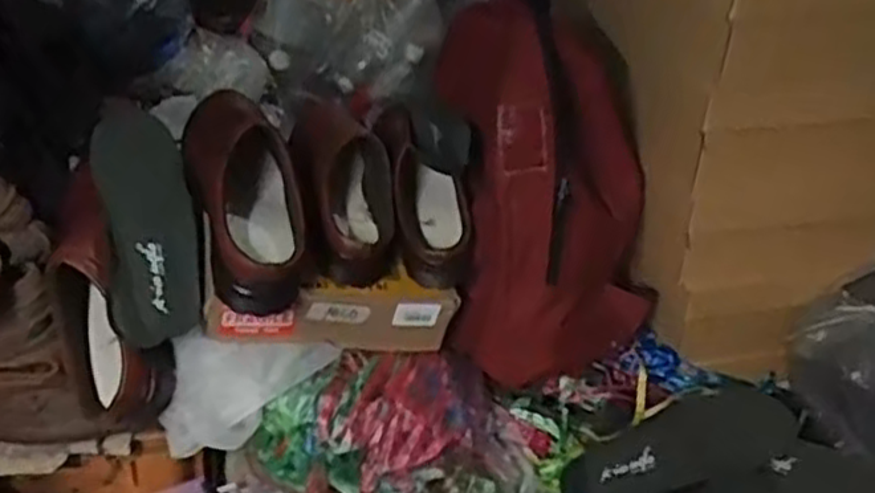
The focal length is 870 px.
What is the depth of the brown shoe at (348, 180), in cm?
94.3
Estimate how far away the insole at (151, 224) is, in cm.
89.3
